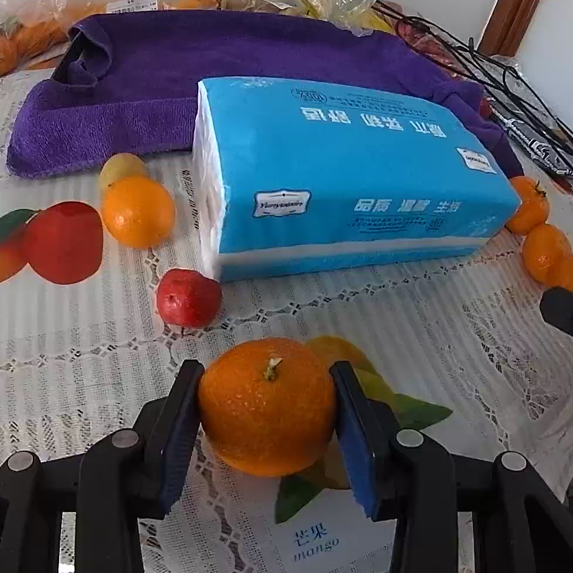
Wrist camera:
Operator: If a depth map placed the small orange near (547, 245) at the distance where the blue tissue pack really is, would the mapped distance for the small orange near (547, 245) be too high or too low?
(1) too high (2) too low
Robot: 2
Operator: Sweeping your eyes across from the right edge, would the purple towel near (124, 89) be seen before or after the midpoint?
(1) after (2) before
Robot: 1
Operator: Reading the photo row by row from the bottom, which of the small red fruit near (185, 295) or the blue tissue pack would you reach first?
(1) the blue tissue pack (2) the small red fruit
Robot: 2
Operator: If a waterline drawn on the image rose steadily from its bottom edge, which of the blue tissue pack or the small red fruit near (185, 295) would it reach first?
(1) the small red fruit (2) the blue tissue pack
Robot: 1
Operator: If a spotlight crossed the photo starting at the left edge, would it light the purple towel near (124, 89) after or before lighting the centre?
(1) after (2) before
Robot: 2
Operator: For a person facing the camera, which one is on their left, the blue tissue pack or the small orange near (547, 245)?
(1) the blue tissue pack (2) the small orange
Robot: 2
